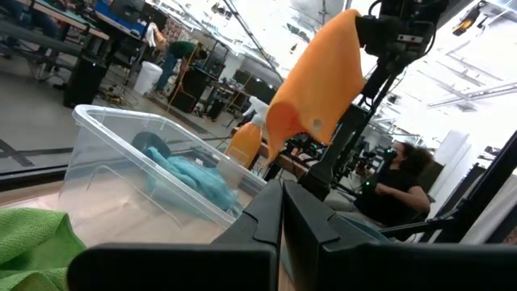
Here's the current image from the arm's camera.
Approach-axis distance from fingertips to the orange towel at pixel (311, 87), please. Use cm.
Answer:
32.7 cm
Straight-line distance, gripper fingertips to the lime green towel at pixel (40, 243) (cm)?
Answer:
25.3 cm
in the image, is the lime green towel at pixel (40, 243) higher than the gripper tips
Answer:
no
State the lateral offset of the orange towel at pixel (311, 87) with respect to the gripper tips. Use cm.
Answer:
7.0 cm to the right
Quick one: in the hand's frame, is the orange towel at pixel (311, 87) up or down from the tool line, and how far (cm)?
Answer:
0.3 cm up
